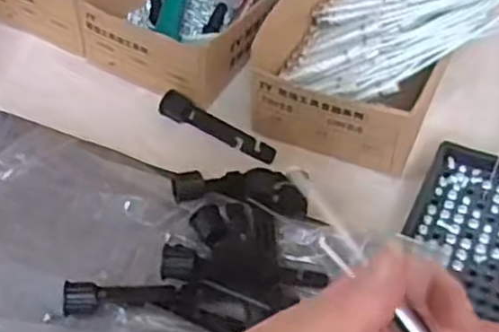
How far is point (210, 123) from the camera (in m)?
0.432
